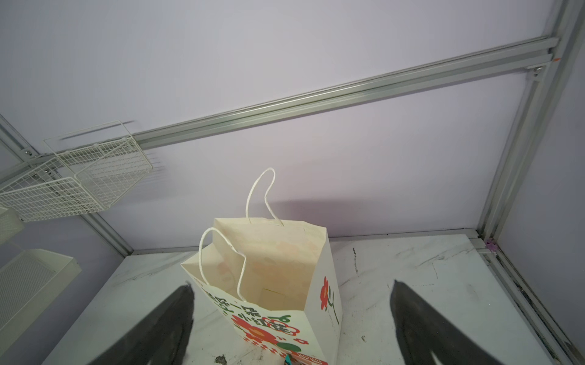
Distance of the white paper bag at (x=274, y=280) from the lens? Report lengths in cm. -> about 48.0 centimeters
